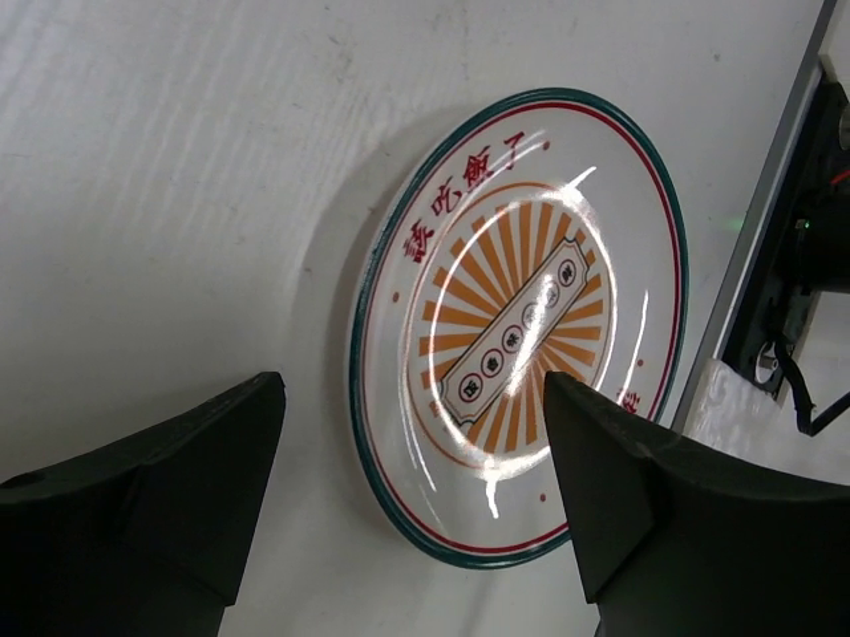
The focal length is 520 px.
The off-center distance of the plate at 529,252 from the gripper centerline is 0.044 metres right.
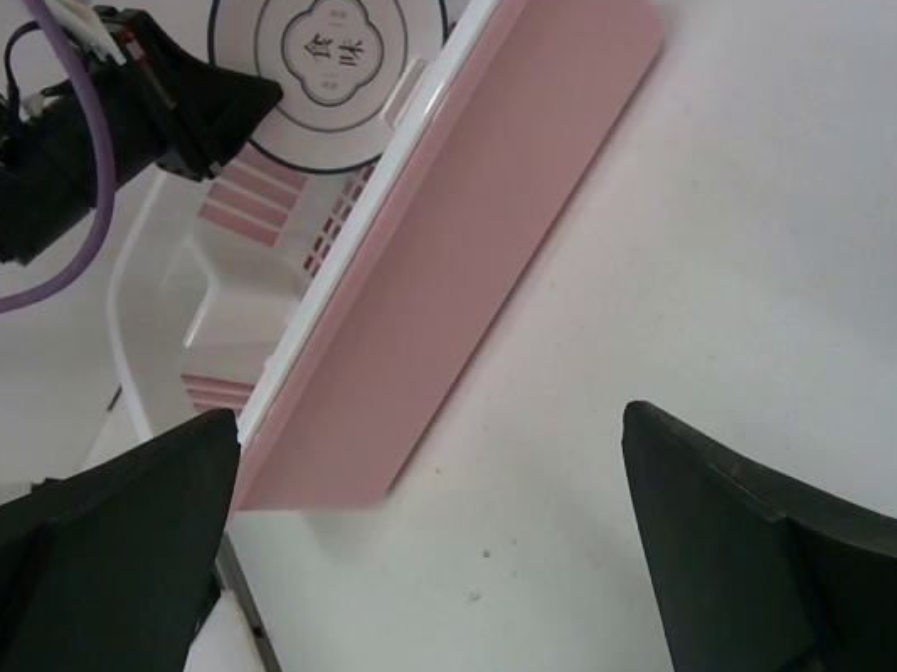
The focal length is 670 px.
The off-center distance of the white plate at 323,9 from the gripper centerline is 0.084 metres left.
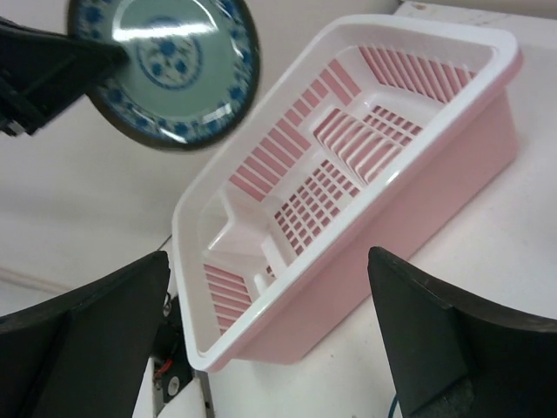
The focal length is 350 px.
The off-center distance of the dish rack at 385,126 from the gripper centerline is 0.167 metres right.
